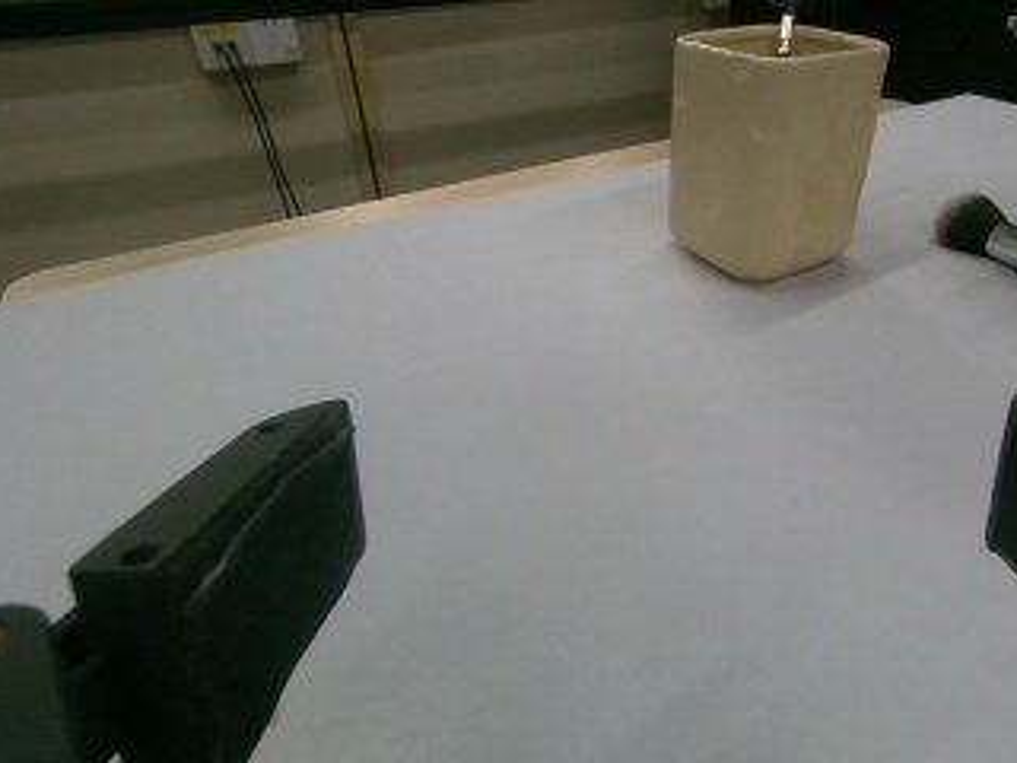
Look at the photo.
The cream square cup would fall on which page of a book spread, right or left, if the image is printed as-is?
1: right
2: left
1

To centre the cream square cup in the photo, should the cream square cup be slid left or right, as seen from the camera?
1: right
2: left
2

